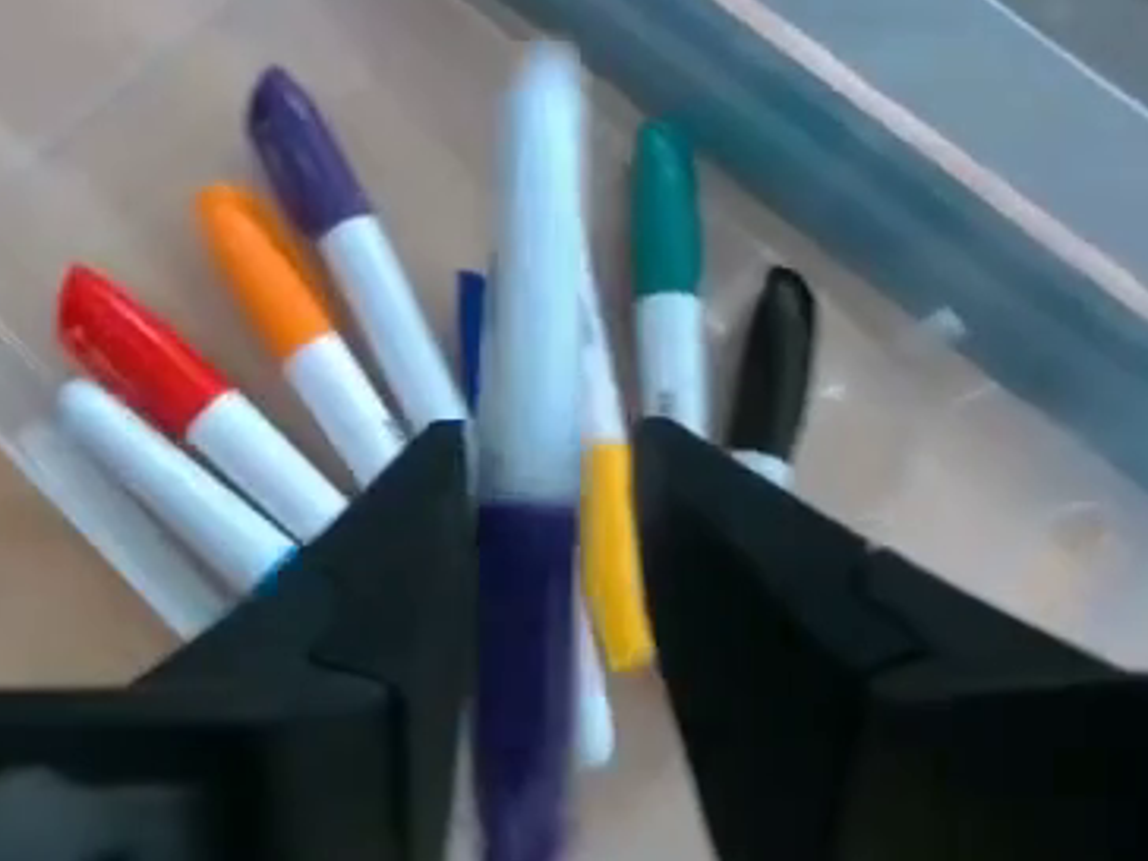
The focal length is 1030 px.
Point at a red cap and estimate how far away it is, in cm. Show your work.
Pixel: (118, 339)
Endpoints: (64, 285), (193, 414)
Apparent size = sqrt((193 - 64)^2 + (414 - 285)^2) = 182 px
Actual size: about 3.6 cm
Distance = focal length * actual size / apparent size = 1030 * 3.6 / 182 = 20.4 cm
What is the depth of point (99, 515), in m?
0.191
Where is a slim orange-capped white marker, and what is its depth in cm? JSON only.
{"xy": [266, 275], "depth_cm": 19.8}
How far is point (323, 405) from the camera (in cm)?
19.3
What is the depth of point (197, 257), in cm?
20.8
